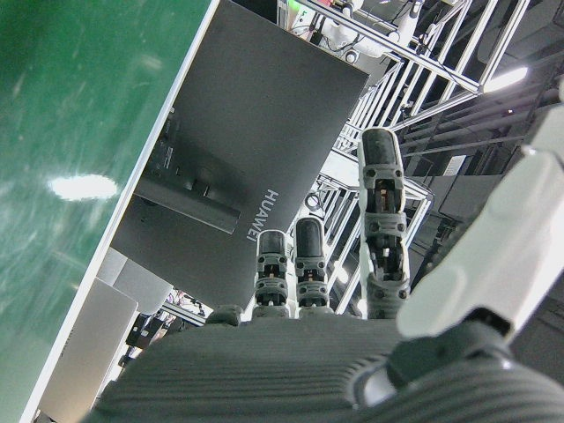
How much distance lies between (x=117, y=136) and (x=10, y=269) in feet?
0.261

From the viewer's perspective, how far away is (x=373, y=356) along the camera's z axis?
0.081 meters

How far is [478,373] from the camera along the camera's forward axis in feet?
0.204

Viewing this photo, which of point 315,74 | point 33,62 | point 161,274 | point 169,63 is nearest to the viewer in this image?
point 33,62

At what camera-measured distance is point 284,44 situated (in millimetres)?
539

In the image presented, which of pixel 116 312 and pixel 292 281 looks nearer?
pixel 292 281

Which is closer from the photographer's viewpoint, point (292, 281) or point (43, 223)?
point (43, 223)

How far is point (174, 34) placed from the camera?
220 millimetres

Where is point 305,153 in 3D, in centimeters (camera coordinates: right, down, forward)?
(3.2, -8.8, 59.0)

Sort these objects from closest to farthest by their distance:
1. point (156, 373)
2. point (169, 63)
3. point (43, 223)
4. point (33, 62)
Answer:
1. point (156, 373)
2. point (33, 62)
3. point (43, 223)
4. point (169, 63)

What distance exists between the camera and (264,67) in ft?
1.830

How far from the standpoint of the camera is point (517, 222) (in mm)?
71

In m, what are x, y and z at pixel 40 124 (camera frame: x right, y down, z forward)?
(-0.090, -0.033, 0.150)

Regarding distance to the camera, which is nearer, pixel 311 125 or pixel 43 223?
pixel 43 223

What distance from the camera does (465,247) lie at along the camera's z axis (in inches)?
2.99

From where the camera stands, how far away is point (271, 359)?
80 millimetres

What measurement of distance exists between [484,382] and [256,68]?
553 millimetres

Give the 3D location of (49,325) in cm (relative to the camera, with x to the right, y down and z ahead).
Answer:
(-13.8, 6.6, 24.1)

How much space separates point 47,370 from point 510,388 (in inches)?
11.54

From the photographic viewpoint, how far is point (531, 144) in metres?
0.076

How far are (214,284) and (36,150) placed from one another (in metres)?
0.614

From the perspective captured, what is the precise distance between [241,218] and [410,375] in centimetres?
60.0

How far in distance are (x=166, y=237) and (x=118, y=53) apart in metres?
0.591
